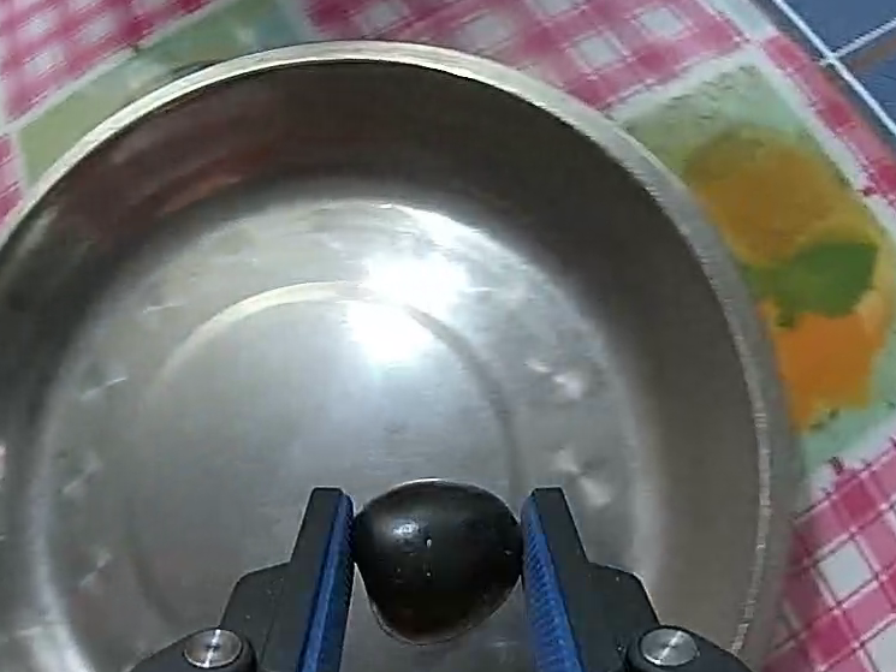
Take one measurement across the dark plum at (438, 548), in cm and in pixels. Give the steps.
Actual size ≈ 2.7 cm
Edge pixels: (413, 482), (470, 628)
Size in the image = √((470 - 413)² + (628 - 482)²) = 157 px
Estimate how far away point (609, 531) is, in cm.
17.6
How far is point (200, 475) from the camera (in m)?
0.199
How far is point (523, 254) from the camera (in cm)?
20.1
